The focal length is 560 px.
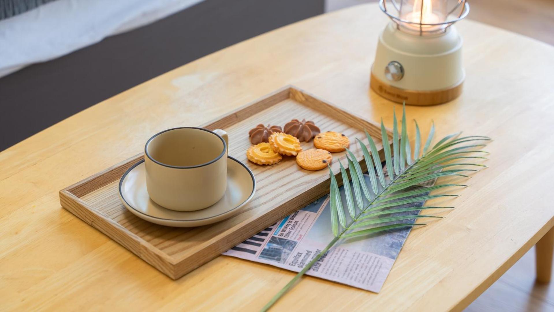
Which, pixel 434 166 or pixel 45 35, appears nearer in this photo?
pixel 434 166

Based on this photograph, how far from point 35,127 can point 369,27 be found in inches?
41.2

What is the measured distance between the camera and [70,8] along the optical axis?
1.85 m

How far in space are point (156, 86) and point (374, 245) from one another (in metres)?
0.69

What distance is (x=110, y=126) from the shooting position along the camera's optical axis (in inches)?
45.0

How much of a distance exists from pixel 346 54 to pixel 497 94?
0.39 meters

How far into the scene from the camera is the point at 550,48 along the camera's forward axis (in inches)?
58.7

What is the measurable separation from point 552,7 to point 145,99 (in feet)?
9.99

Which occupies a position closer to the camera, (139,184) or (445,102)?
(139,184)

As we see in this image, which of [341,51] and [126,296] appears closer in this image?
[126,296]

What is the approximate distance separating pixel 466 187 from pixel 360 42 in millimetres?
669

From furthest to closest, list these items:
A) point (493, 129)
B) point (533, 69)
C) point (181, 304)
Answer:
point (533, 69)
point (493, 129)
point (181, 304)

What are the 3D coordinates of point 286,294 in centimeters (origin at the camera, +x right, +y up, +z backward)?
(1, -19, -76)

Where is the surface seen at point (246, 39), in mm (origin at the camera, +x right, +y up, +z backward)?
(-124, 479, -2295)

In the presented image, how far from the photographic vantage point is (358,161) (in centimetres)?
101

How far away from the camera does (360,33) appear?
1573 mm

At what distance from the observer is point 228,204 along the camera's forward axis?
86cm

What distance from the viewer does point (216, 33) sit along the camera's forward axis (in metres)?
2.16

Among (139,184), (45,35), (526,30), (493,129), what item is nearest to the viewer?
(139,184)

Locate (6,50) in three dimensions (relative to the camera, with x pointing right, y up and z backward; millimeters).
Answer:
(-781, 303, -1617)

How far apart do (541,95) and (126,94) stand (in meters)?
0.94

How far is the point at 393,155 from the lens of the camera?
3.45ft

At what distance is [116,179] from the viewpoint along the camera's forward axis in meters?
0.97
